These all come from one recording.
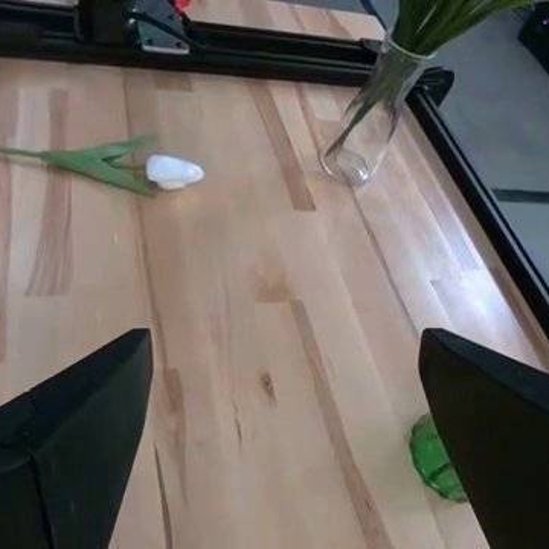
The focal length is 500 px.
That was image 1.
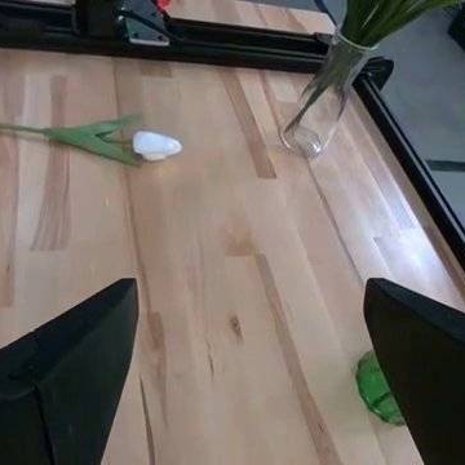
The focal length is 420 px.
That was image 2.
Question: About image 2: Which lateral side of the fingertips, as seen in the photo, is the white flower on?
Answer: left

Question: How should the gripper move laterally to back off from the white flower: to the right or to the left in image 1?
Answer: right

